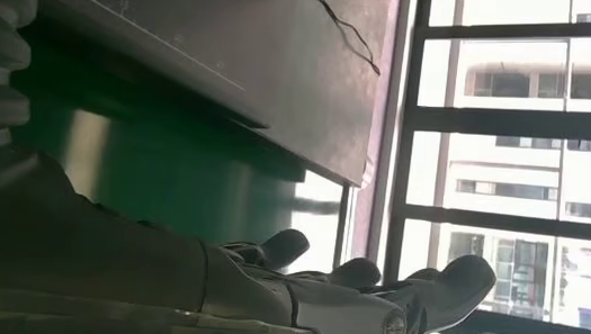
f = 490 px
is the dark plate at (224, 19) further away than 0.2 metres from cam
Yes.
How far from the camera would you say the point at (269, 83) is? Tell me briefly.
0.466 metres, roughly.
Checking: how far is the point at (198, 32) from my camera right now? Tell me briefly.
That's 0.372 metres.
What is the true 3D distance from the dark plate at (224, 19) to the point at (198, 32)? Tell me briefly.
approx 0.034 metres
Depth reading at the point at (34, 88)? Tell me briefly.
0.356 metres or so.
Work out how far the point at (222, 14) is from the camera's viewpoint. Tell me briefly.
That's 0.393 metres.
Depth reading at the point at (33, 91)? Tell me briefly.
0.356 metres.
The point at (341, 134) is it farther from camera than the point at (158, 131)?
Yes.
